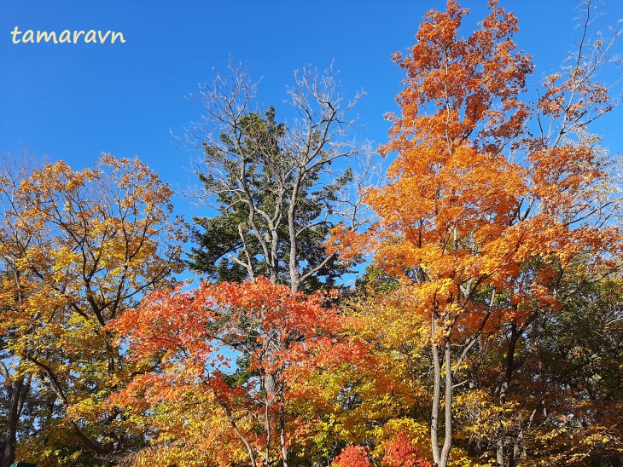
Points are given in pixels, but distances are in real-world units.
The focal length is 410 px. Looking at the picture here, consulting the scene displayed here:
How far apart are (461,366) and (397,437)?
336cm

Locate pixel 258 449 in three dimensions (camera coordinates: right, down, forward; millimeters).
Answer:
(-1256, 5094, 9703)

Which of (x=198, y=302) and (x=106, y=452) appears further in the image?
(x=106, y=452)

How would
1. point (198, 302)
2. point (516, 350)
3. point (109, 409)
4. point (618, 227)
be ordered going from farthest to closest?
1. point (516, 350)
2. point (109, 409)
3. point (618, 227)
4. point (198, 302)

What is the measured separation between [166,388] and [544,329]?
442 inches

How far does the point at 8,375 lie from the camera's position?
49.3 ft

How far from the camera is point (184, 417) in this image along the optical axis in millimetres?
11734

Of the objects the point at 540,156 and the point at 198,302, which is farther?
the point at 540,156

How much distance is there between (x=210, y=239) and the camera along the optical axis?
22703 mm

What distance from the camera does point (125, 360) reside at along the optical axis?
47.3 ft

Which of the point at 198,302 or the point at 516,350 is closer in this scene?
the point at 198,302

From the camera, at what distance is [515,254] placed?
8.98 m

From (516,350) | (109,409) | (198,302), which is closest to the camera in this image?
(198,302)

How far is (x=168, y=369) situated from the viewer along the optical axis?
9484 mm

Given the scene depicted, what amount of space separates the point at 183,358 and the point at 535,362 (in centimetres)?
1245

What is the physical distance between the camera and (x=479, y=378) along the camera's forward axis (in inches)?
541

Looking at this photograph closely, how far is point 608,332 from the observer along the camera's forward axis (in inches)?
569

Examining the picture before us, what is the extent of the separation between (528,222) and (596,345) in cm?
1044

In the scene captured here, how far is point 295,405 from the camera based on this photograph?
1241 centimetres

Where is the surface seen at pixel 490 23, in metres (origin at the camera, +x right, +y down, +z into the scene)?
(5.18, -6.09, 11.94)

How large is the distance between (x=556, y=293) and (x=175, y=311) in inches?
396

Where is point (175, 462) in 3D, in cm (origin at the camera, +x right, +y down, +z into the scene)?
(-361, 607, 1091)

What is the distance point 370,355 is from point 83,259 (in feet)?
33.7
